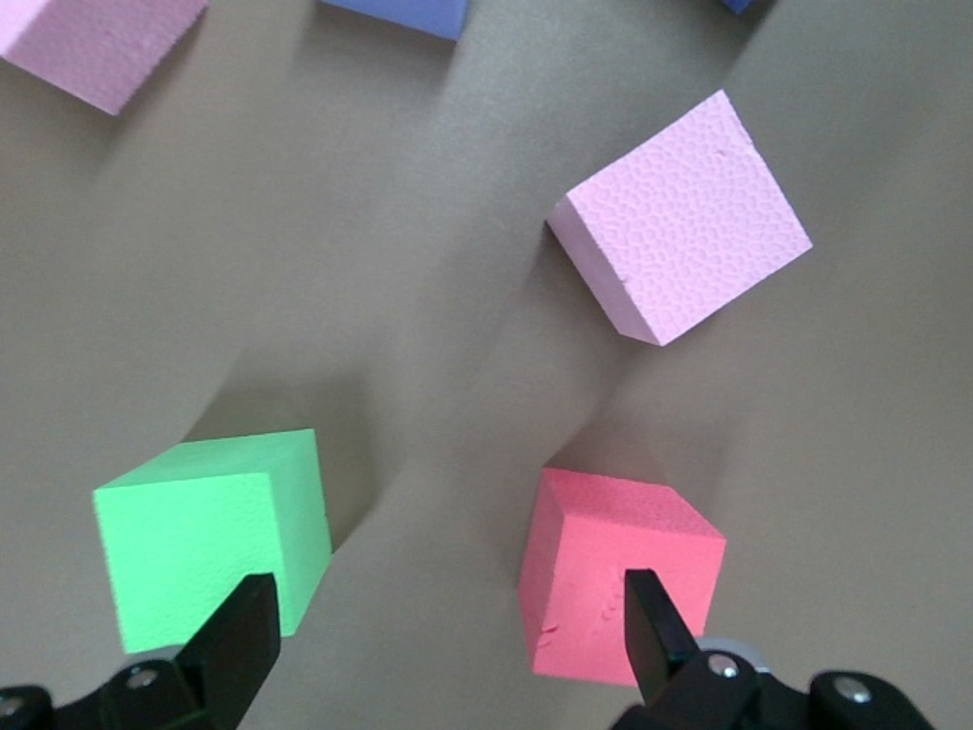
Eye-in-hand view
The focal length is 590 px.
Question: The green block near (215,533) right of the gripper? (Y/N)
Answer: N

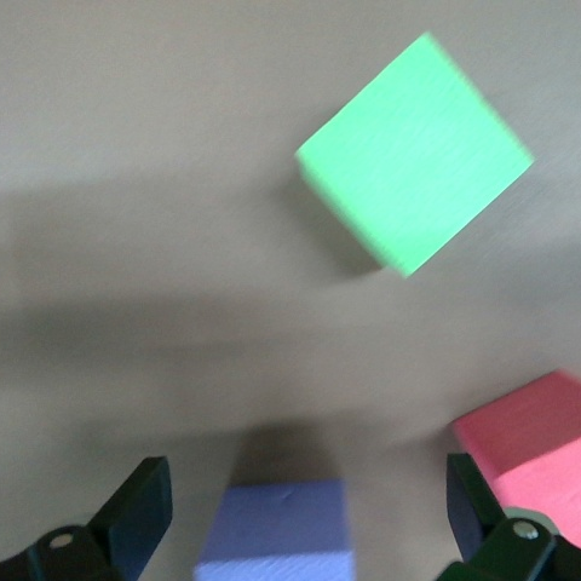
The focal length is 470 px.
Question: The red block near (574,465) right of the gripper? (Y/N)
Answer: Y

